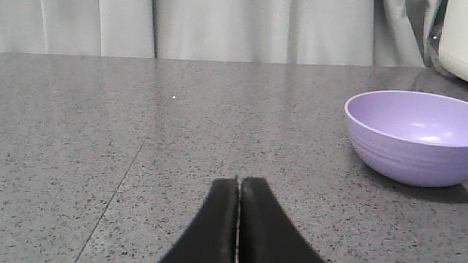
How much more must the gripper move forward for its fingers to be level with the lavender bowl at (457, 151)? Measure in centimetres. Approx. 21.6 centimetres.
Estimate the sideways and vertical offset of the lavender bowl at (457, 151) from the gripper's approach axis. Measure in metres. 0.168 metres to the right, 0.095 metres down.
